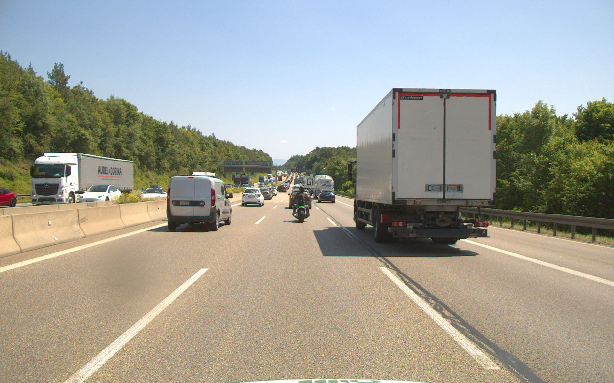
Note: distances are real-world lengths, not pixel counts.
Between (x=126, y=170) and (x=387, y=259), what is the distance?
45812 millimetres

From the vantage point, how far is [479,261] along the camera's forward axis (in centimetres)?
1133

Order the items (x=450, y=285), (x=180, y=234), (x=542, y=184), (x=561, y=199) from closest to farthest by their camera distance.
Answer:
(x=450, y=285)
(x=180, y=234)
(x=561, y=199)
(x=542, y=184)

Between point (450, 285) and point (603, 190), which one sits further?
point (603, 190)

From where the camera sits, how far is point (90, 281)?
838cm

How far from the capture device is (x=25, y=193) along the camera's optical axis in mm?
56588

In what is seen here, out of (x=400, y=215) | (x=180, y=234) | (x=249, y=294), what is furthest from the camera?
(x=180, y=234)

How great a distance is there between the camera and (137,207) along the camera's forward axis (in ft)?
67.8

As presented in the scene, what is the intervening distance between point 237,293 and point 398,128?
6.30m

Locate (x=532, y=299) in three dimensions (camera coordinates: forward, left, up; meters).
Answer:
(7.33, -3.14, -1.50)

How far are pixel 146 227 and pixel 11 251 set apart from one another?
313 inches

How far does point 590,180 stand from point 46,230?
93.8ft

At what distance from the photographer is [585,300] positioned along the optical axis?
7.26 metres

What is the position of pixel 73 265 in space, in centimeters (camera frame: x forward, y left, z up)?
(1007, 466, -143)

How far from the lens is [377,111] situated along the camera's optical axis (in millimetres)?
15354

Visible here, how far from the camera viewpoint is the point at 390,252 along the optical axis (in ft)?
42.1

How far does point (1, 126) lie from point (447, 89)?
209 feet

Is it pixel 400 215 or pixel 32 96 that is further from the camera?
pixel 32 96

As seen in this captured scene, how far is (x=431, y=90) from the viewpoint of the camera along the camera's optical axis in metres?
12.2

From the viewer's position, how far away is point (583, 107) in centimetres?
4155

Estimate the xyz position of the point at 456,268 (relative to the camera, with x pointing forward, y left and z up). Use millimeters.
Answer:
(10345, -2892, -1525)

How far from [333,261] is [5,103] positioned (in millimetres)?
62668

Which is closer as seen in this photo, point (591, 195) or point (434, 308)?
point (434, 308)
